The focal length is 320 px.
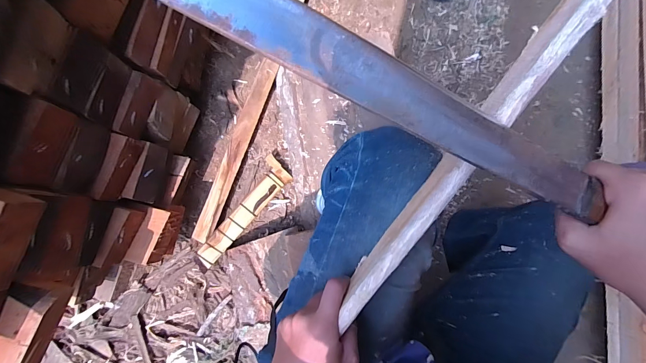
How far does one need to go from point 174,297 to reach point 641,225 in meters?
0.953

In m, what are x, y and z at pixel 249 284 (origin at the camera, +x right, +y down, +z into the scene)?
(-0.178, 0.250, 0.785)

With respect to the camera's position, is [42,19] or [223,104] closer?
[42,19]

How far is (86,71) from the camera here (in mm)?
522

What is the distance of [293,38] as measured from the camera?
20.4 centimetres

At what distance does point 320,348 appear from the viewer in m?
0.301

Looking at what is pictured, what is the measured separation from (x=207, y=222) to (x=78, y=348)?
1.533 ft

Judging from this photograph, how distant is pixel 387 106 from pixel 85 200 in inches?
22.07

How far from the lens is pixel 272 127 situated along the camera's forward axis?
3.014ft

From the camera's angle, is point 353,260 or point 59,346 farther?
point 59,346

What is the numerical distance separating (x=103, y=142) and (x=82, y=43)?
0.543 ft

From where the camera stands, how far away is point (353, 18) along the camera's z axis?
0.946m

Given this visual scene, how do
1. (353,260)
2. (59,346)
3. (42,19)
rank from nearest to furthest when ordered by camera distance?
(353,260) → (42,19) → (59,346)

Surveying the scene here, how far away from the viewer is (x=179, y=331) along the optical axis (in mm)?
877

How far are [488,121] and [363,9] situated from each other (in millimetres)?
860

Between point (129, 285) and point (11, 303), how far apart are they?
0.402 meters

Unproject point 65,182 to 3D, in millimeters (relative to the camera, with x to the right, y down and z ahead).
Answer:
(-422, 2, 527)

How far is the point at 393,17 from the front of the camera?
94.9cm

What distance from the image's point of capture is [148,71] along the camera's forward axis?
0.636 meters

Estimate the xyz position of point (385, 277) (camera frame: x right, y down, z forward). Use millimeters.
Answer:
(56, 85, 286)

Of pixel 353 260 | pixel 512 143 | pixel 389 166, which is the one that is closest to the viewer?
pixel 512 143

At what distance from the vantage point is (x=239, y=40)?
0.647 feet

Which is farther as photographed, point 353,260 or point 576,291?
point 576,291
